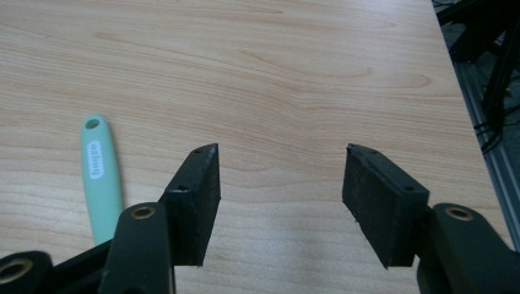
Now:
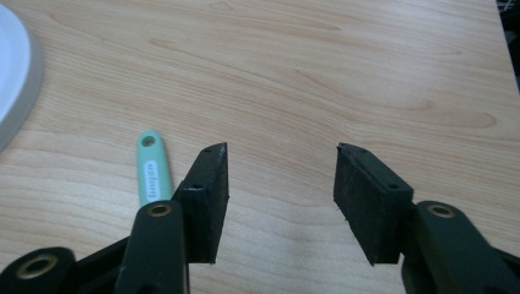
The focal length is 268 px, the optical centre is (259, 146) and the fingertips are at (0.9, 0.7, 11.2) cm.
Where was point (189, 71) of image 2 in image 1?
[135, 59]
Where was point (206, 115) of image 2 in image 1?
[153, 97]
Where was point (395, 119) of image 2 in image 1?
[337, 86]
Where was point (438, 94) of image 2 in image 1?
[377, 62]
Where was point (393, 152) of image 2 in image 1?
[336, 115]
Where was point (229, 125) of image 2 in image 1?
[176, 104]
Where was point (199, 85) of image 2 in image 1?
[146, 71]
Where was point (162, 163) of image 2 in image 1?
[107, 143]
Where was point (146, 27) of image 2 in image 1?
[91, 23]
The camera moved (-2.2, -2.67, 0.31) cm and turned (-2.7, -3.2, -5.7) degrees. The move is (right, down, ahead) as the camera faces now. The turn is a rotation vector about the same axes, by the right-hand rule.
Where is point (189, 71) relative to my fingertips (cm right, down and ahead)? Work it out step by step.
Match in image 1: (135, 59)
Lens distortion: small
With the camera's turn undone = (135, 59) rotated by (2.7, 3.2, 5.7) degrees = (160, 36)
Disparity in y = 36 − 71 = -35 px
Pixels from centre = 36 − 146 = -110 px
Depth = (focal length × move down − pixels from centre × move ahead) ÷ disparity = (268 × (-2.67) − (-110) × 0.31) ÷ (-35) = (-715.56 − (-34.1)) ÷ (-35) = -681.46 ÷ (-35) = 19.5 cm
Right of the camera = (x − centre x) × depth ÷ focal length = (189 − 259) × 19.5 ÷ 268 = -5.1 cm
Down from the camera = (y − centre y) × depth ÷ focal length = (71 − 146) × 19.5 ÷ 268 = -5.5 cm
From the fingertips = (right, down, depth) − fingertips = (-5.1, -5.5, 19.5) − (0.9, 0.7, 11.2) = (-6.0, -6.2, 8.3) cm
Between the fingers? no
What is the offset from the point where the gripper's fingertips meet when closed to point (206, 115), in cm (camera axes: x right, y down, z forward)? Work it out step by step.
Match in image 1: (153, 97)
Lens distortion: small
With the camera's turn undone = (153, 97) rotated by (2.7, 3.2, 5.7) degrees = (175, 75)
Disparity in y = 75 − 115 = -40 px
Pixels from centre = 75 − 146 = -71 px
Depth = (focal length × move down − pixels from centre × move ahead) ÷ disparity = (268 × (-2.67) − (-71) × 0.31) ÷ (-40) = (-715.56 − (-22.01)) ÷ (-40) = -693.55 ÷ (-40) = 17.3 cm
Right of the camera = (x − centre x) × depth ÷ focal length = (206 − 259) × 17.3 ÷ 268 = -3.4 cm
Down from the camera = (y − centre y) × depth ÷ focal length = (115 − 146) × 17.3 ÷ 268 = -2.0 cm
From the fingertips = (right, down, depth) − fingertips = (-3.4, -2.0, 17.3) − (0.9, 0.7, 11.2) = (-4.3, -2.7, 6.1) cm
Between the fingers? no
